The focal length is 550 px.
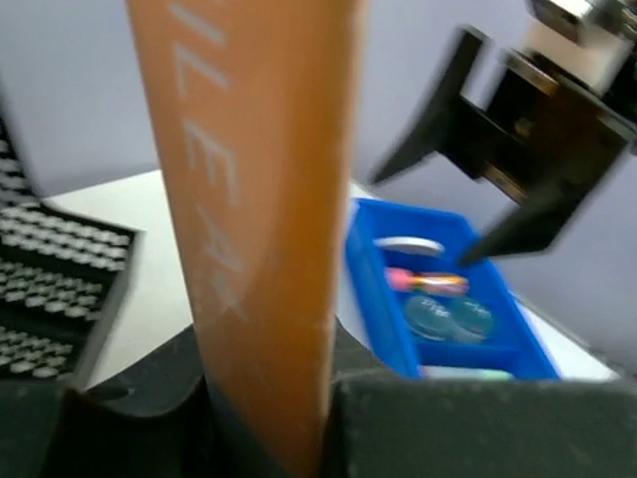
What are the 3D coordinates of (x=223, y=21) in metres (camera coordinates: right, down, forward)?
(-0.008, -0.017, 0.043)

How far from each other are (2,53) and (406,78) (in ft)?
2.069

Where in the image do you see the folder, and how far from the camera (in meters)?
(258, 132), 0.046 meters

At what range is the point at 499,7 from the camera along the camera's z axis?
0.831 metres

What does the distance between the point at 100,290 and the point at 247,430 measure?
21.48 inches

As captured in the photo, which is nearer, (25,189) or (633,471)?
(633,471)

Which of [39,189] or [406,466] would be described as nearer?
[406,466]

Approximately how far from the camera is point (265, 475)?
79 millimetres

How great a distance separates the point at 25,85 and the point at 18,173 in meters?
0.168

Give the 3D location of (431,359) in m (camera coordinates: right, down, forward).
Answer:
(0.140, 0.150, 0.683)

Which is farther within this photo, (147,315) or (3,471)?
(147,315)

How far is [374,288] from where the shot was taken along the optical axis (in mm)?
670

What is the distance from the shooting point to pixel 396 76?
96.2cm

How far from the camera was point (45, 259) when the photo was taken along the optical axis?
0.573 metres

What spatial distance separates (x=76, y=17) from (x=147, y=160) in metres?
0.277

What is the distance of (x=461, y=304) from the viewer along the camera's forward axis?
2.336 ft

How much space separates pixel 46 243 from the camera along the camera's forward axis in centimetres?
56.5

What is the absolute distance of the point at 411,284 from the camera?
29.60 inches
